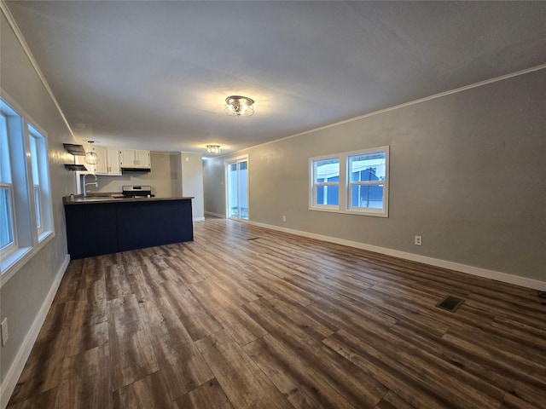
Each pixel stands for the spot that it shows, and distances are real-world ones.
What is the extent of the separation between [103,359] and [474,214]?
403cm

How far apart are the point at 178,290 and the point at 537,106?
4.36 meters

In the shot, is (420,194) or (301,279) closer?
(301,279)

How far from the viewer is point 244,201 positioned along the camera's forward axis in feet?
25.4

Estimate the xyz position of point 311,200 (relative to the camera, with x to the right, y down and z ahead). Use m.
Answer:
(0.85, -0.08, 5.07)

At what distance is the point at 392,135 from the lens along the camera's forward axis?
364 centimetres

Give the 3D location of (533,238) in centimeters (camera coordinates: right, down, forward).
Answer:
(285, 37, 252)

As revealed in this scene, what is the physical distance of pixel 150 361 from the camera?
60.8 inches

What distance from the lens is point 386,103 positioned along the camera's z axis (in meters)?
3.40

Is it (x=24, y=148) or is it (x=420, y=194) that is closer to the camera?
(x=24, y=148)

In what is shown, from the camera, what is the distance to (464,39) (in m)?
1.92

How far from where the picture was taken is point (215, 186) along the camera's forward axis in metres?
9.02

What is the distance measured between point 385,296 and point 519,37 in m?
2.56

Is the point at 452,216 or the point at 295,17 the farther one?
the point at 452,216

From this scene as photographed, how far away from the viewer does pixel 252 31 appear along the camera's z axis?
5.83 feet

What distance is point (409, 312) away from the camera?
2121mm

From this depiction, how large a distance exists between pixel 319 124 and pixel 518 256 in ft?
11.3

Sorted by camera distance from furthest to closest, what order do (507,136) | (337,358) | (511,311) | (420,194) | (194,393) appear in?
(420,194), (507,136), (511,311), (337,358), (194,393)

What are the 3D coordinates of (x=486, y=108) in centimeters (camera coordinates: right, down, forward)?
(254, -114, 274)

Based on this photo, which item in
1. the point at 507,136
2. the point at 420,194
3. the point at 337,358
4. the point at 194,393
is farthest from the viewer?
the point at 420,194

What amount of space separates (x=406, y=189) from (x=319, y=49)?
2494mm

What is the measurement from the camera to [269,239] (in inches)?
198

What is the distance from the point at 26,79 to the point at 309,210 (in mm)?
4456
